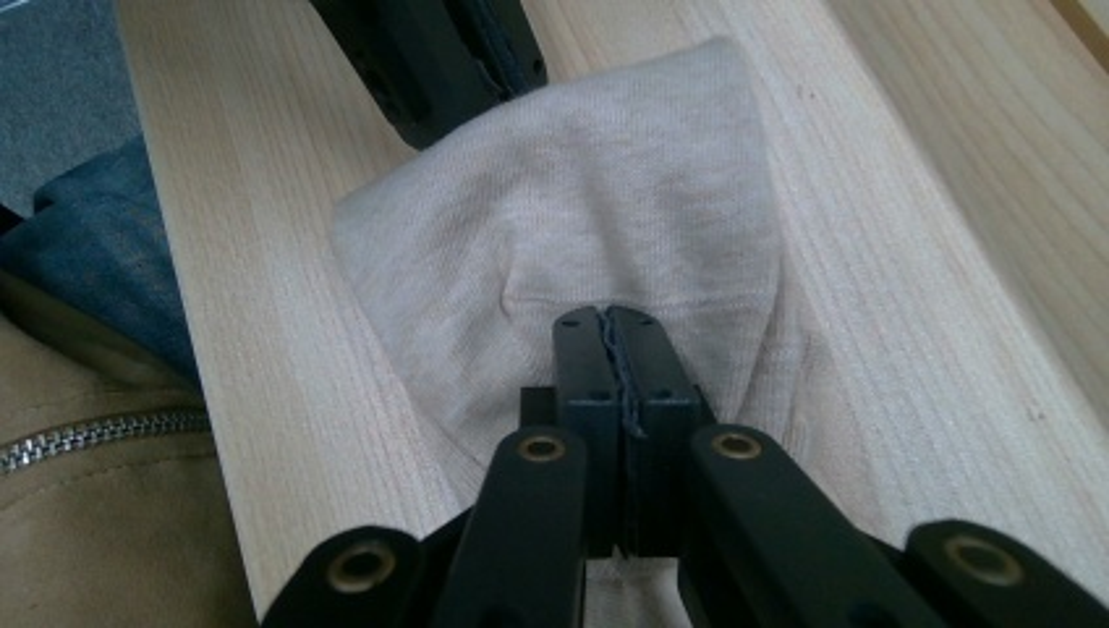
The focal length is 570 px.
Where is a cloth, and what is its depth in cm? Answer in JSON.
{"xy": [589, 200], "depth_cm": 10.5}
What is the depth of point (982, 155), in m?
0.124
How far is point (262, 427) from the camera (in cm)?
12.5
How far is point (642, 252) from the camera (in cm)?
10.2
